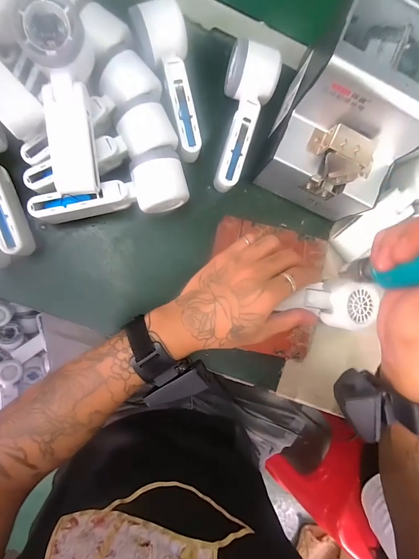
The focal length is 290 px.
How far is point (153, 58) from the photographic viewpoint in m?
0.322

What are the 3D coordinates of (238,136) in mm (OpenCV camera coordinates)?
(32, -163, 332)

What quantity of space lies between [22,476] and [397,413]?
334mm

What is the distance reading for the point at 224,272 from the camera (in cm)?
28.4

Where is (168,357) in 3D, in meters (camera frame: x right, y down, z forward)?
(-0.039, 0.075, 0.281)

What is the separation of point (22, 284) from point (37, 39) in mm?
241

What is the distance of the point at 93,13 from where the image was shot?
0.297 meters

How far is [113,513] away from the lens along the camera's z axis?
9.64 inches

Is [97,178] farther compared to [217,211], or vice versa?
[217,211]

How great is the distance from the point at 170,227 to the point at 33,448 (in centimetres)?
26.6

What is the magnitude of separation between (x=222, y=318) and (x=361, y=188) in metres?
0.200

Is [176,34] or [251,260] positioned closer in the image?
[251,260]

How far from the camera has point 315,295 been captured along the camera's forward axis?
0.327m

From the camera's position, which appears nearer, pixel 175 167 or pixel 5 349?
pixel 175 167

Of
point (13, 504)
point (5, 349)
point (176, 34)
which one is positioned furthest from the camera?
point (5, 349)

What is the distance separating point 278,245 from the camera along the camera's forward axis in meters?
0.298

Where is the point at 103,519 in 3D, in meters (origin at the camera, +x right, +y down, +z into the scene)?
(-0.087, 0.197, 0.239)

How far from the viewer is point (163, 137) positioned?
0.324 m

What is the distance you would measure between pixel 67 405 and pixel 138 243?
0.190 metres

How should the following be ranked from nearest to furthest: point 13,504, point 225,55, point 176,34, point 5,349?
point 13,504 → point 176,34 → point 225,55 → point 5,349

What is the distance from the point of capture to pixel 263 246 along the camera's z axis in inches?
11.57

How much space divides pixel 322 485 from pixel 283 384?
22.31 inches

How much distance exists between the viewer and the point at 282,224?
0.383 meters
